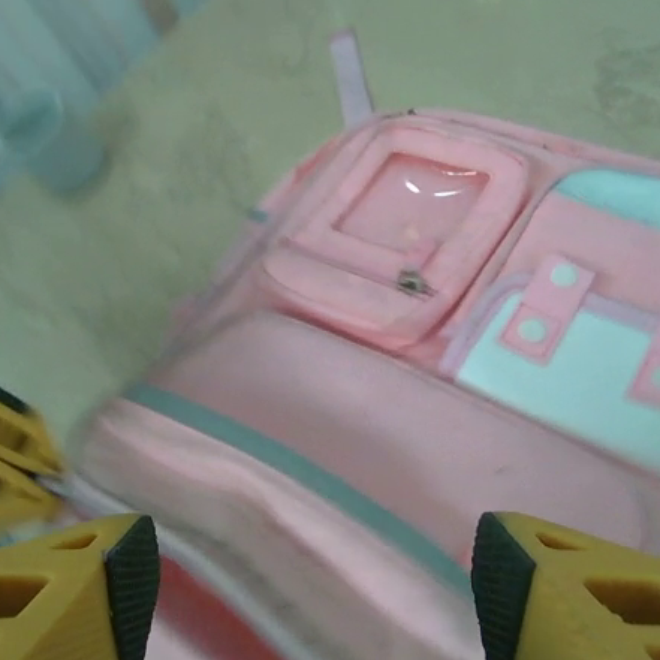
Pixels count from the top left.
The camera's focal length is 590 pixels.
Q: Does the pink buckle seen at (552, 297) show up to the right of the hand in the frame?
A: Yes.
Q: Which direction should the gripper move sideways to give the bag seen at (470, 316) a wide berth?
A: Left.
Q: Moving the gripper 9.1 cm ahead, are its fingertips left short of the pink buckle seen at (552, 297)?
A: Yes.
